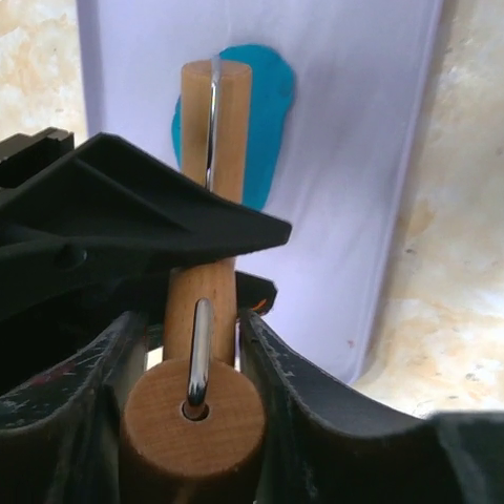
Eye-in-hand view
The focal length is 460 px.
How far the fingers are from the wooden roller seen at <191, 433>? Report lengths in cm. Answer in a sentence. Answer: The Euclidean distance from the gripper fingertips to the wooden roller seen at <191, 433> is 6 centimetres.
